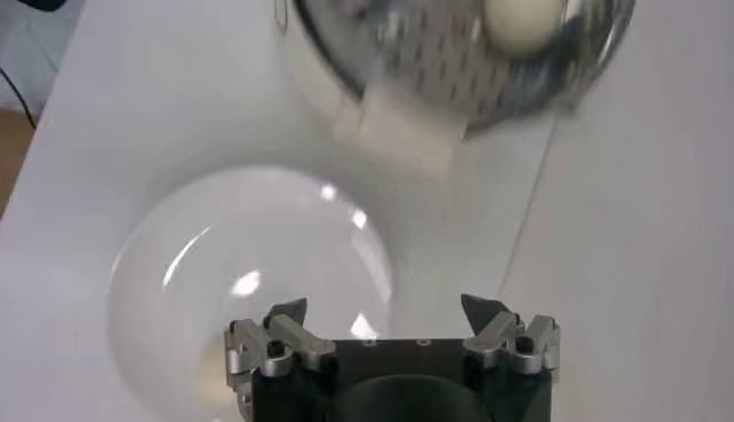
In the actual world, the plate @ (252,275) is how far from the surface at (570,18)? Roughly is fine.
Roughly 17 in

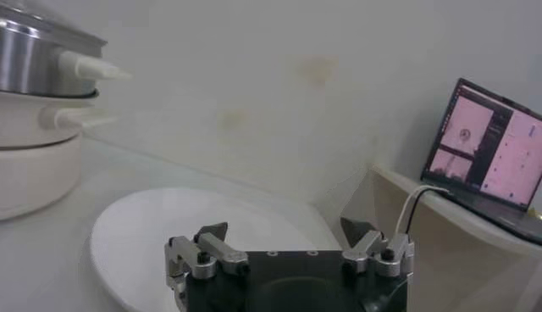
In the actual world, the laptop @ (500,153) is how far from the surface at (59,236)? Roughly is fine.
Roughly 36 in

